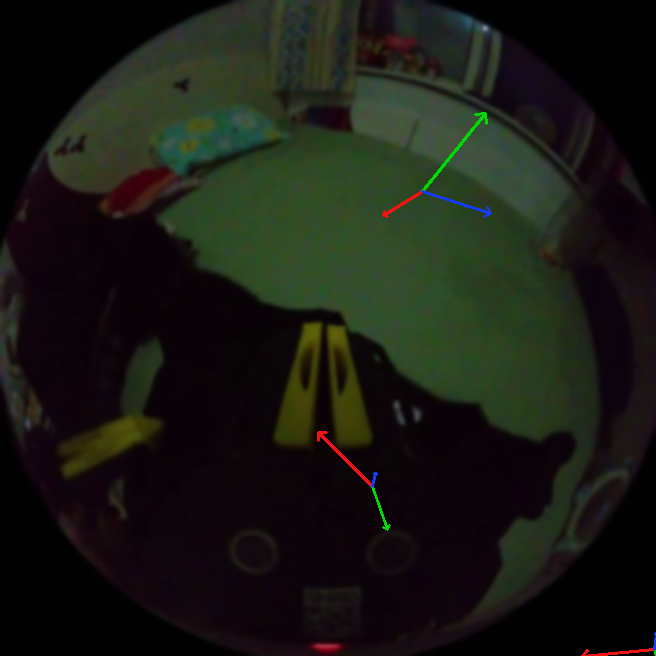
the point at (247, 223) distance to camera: 33.4 cm
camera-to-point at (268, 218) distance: 34.2 cm
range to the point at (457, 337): 25.4 cm
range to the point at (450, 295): 28.6 cm
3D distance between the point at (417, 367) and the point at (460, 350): 8.2 cm
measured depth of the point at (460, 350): 24.6 cm
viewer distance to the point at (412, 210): 38.9 cm
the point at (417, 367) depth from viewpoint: 23.3 cm
